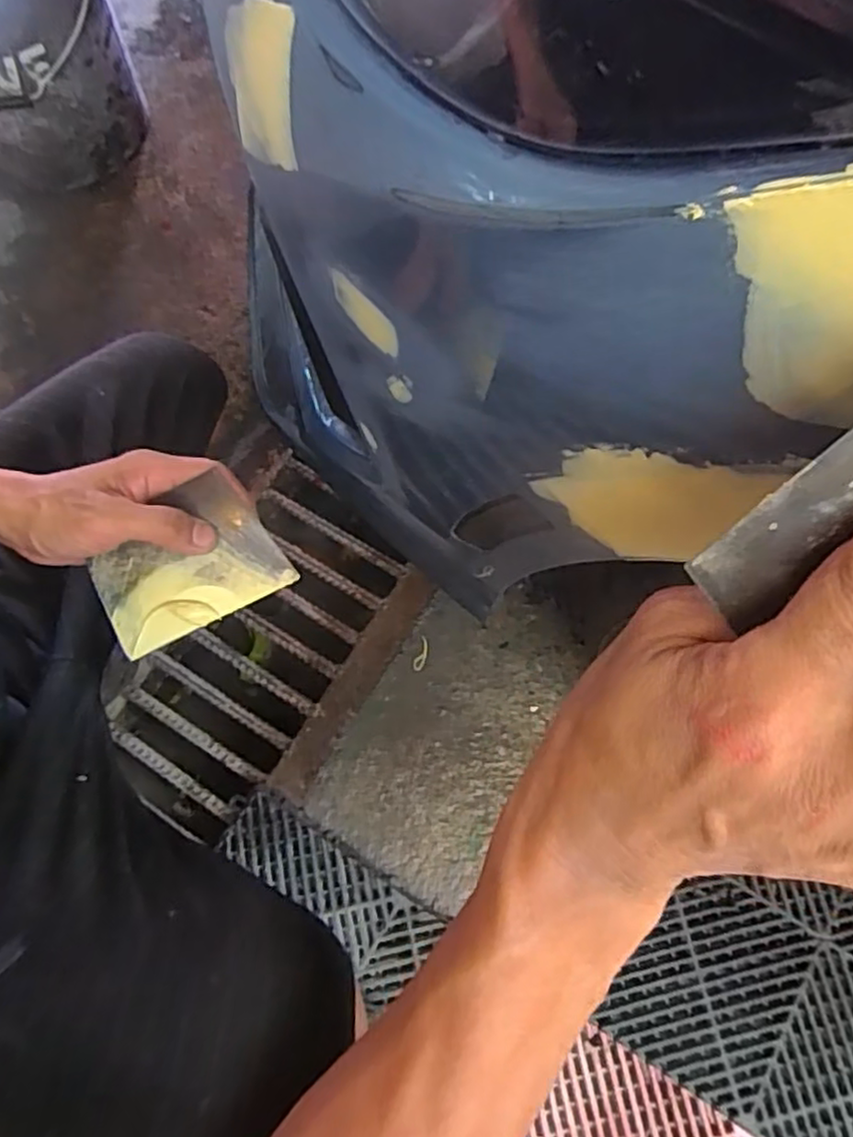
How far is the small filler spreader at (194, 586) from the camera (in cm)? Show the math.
Edges: (100, 602), (261, 521)
Physical span ~ 11.6 cm
Span in the image = sqrt((261 - 100)**2 + (602 - 521)**2) = 180 px
Focal length ~ 680 px
Distance from the camera = focal length * physical span / span in the image = 680 * 11.6 / 180 = 43.8 cm
